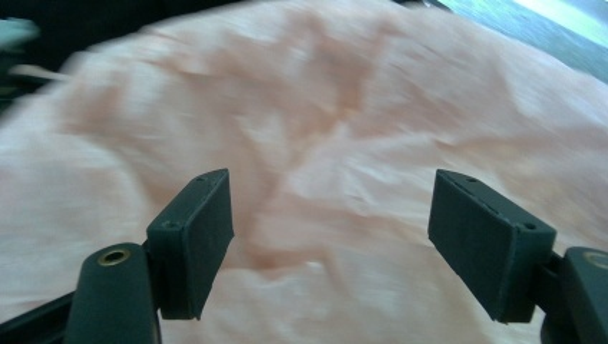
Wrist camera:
**Question:** From the camera's point of view, which is nearer: the spot at 475,284 or the spot at 114,318? Answer in a sentence.
**Answer:** When the spot at 475,284 and the spot at 114,318 are compared by distance to the camera, the closer is the spot at 114,318.

**Question:** Please give distance of the spot at 208,214 from the spot at 478,208. Answer in a sentence.
**Answer:** Going straight from the spot at 208,214 to the spot at 478,208 covers 6.9 cm.

**Question:** Can you tell how far the spot at 478,208 is from the camera? Answer in a sentence.
**Answer:** Measured from the camera, the spot at 478,208 is 7.9 cm away.

**Question:** The spot at 531,242: less than 10 cm from camera? Write 1 for yes and 0 for no.
**Answer:** 1

**Question:** Find the distance between the spot at 208,214 and the camera. Answer in a sentence.
**Answer:** From the viewpoint of this photo, the spot at 208,214 is 8.1 cm away.

**Question:** Determine whether the spot at 171,273 is positioned at a distance of less than 10 cm from the camera. Write 1 for yes and 0 for no.
**Answer:** 1

**Question:** What's the length of the vector from the spot at 114,318 to the spot at 531,242? Answer in a sentence.
**Answer:** Going straight from the spot at 114,318 to the spot at 531,242 covers 8.1 cm.

